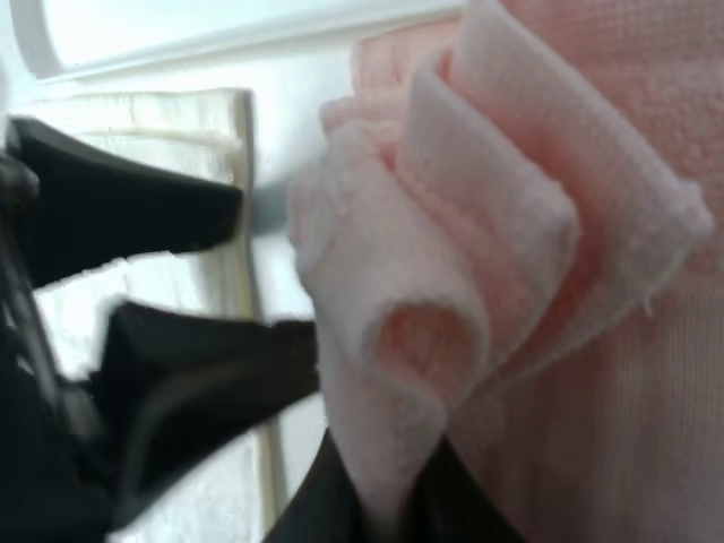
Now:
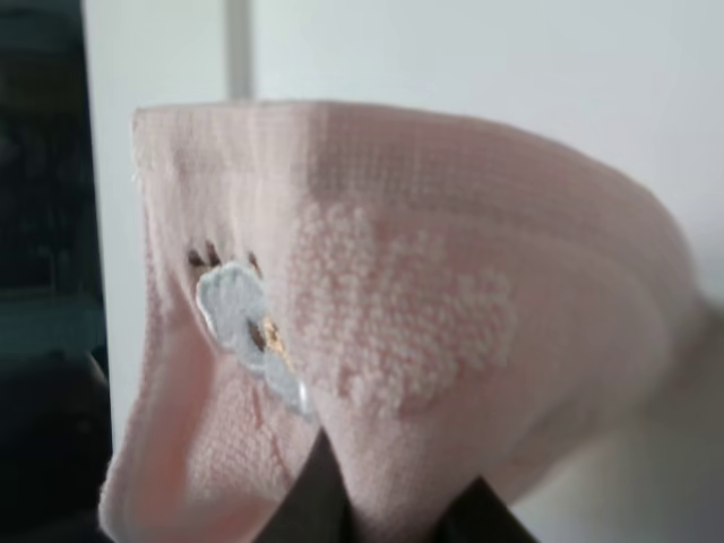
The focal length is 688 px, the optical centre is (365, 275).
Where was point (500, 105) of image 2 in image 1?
out of view
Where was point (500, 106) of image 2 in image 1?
out of view
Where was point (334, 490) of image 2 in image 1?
on the gripper
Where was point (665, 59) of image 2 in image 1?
out of view
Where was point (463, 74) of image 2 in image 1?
out of view
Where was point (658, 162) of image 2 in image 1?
out of view
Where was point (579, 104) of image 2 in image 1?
out of view
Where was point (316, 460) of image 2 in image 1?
on the gripper
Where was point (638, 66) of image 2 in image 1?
out of view
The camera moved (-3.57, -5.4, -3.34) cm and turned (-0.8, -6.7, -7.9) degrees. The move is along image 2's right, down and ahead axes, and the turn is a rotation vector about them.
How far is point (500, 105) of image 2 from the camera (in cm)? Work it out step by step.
Same point in image 1: out of view, so can't triangulate
Depth ≈ 22.3 cm
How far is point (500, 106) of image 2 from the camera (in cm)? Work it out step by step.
Same point in image 1: out of view, so can't triangulate
Depth ≈ 22.3 cm
